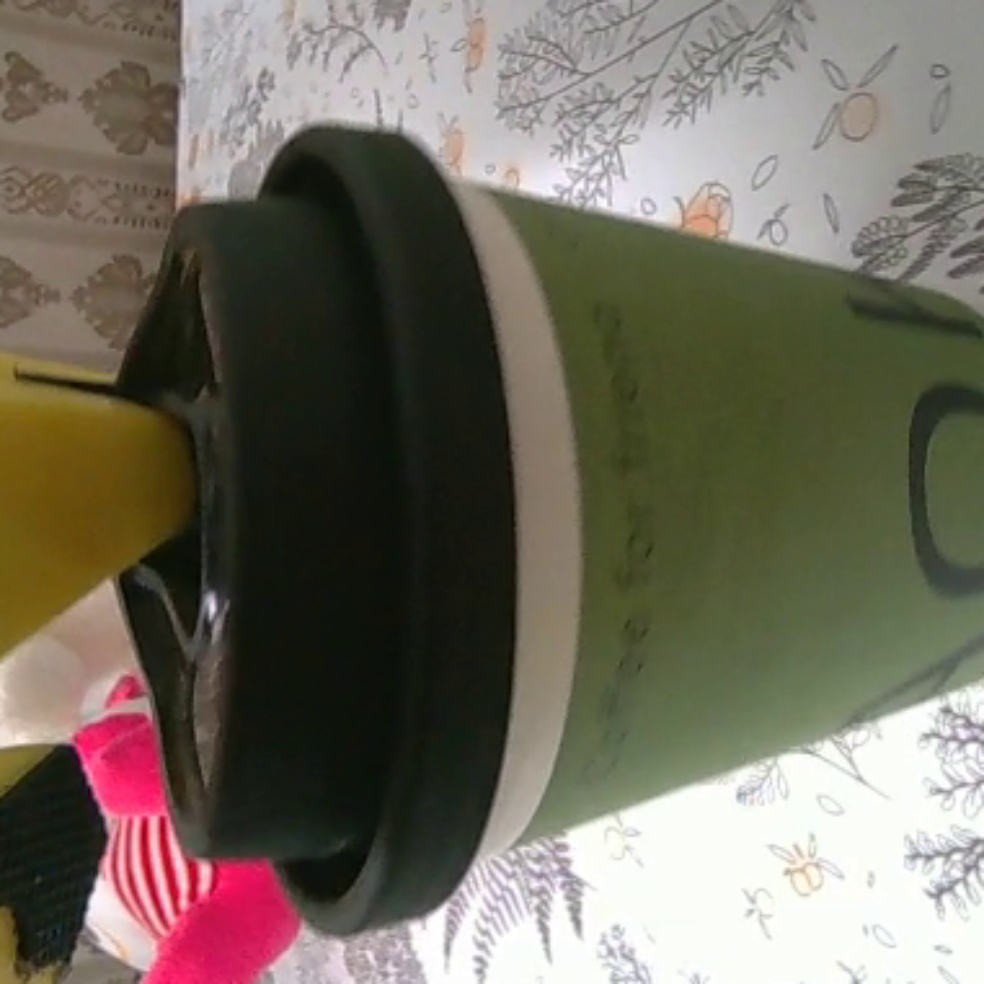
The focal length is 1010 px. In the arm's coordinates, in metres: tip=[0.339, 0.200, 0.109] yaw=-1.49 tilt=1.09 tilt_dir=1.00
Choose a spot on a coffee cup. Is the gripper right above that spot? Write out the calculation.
Coffee cup: pixel (781, 530)
Going straight down, the gripper lands at: (593, 786)
Offset right in the picture ≈ 0.004 m
Offset up in the picture ≈ 0.024 m
Picture right, in the arm's axes = (cos(yaw), sin(yaw)) = (cos(-1.49), sin(-1.49)) = (0.081, -0.997)
Picture up, in the arm's axes = (-sin(yaw), cos(yaw)) = (0.997, 0.081)
Move = offset right × picture right + offset up × picture up = 0.004 × (0.081, -0.997) + 0.024 × (0.997, 0.081) = (0.024, -0.002) m
Target = tip + move = (0.339, 0.200) + (0.024, -0.002) = (0.363, 0.198) m
Distance to move = √(0.024² + (-0.002)²) = 0.024 m
Lined up (within 0.02 m)? 0.024 ≥ 0.02, so no
